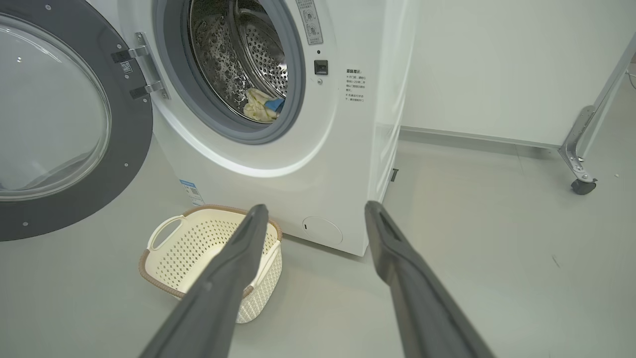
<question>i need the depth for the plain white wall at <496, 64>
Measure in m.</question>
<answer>0.794m</answer>
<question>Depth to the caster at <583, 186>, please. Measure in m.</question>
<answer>0.754m</answer>
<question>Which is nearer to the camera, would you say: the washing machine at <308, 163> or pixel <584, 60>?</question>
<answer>the washing machine at <308, 163></answer>
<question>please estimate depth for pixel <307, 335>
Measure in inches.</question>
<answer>20.0in</answer>
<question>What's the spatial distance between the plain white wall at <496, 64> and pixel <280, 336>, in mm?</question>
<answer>1012mm</answer>
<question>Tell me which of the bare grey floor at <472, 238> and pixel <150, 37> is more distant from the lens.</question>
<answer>the bare grey floor at <472, 238></answer>
